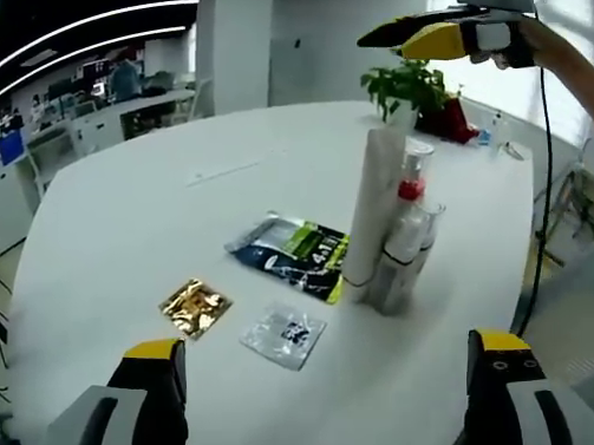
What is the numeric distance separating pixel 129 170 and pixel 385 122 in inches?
37.52

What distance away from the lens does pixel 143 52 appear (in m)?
4.021

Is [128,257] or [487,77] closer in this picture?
[128,257]

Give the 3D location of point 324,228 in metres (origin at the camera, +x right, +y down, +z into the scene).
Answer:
(0.040, 0.009, 0.368)

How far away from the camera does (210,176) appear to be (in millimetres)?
507

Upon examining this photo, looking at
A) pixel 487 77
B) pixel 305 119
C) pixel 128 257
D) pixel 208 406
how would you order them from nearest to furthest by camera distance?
pixel 208 406, pixel 128 257, pixel 305 119, pixel 487 77

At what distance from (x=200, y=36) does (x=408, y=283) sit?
128.53 inches

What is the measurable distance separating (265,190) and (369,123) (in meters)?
0.688

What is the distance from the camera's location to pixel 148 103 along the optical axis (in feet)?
6.093

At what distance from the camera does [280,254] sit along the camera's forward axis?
32.2 cm

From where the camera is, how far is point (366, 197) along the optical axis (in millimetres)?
183

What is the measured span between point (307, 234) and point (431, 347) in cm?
22.4

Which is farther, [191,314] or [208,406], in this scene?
[191,314]

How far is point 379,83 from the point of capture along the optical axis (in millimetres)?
876

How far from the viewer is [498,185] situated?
1.789 feet

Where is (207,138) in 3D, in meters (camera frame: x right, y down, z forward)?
(-0.288, -0.262, 0.727)

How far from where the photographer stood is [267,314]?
0.823ft

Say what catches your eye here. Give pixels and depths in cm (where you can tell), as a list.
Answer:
- red-capped bottle (403, 247): 19.6 cm
- tall tube (374, 214): 19.1 cm
- dark packet (293, 254): 32.3 cm
- white table (129, 233): 35.2 cm
- gold sachet (194, 307): 25.2 cm
- clear sachet (282, 335)
